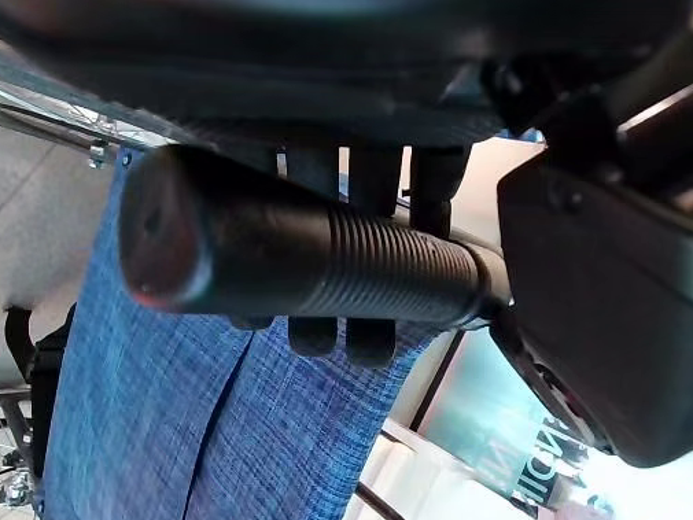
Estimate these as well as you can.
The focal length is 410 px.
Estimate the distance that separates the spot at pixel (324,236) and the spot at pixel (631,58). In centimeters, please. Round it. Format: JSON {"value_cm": 5}
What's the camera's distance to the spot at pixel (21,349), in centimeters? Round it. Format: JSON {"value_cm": 65}
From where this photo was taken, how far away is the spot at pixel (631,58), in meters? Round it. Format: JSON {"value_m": 0.05}
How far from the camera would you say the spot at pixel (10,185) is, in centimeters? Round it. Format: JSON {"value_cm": 61}
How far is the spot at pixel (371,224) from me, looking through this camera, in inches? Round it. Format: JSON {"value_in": 3}
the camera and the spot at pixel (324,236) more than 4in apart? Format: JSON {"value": false}
